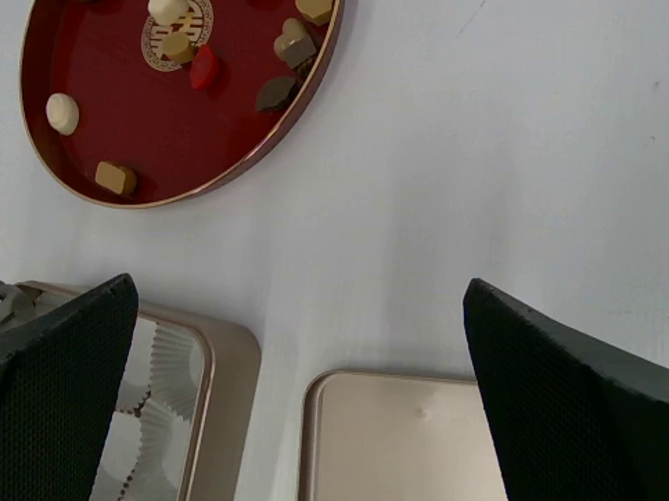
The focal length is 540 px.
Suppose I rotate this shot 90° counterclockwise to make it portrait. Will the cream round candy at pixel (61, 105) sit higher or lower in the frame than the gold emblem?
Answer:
lower
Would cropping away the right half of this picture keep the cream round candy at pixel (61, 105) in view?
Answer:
yes
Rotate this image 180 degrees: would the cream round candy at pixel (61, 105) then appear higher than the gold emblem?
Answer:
yes
